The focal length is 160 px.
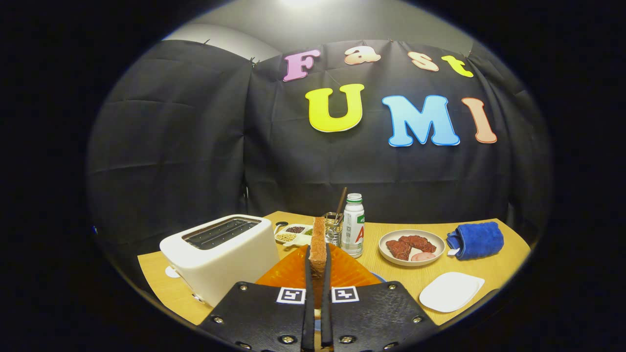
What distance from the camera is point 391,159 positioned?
639mm

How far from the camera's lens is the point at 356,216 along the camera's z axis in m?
0.371

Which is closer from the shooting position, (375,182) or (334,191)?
(375,182)

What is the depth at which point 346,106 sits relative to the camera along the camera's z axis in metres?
0.704

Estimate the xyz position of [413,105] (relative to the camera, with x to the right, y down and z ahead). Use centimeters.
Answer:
(45.4, -41.4, 56.9)

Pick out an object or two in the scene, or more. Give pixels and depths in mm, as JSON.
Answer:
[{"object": "little divided white dish", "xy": [293, 233], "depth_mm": 521}, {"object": "thin brown bread slice", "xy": [319, 242], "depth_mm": 133}]

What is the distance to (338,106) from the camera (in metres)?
0.719

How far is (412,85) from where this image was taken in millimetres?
551

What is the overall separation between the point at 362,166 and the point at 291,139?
15.75 inches

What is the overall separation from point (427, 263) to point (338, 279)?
367 millimetres

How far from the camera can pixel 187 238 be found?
0.186 metres

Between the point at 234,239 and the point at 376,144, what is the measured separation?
66.7cm

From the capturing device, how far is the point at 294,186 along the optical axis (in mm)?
828

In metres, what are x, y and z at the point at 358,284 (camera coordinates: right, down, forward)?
(0.024, 0.069, 0.073)

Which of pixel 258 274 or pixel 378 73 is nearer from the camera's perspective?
pixel 258 274

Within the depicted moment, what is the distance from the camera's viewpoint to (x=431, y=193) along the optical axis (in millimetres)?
574

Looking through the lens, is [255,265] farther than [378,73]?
No

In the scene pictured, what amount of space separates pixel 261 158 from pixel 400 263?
89.5 centimetres
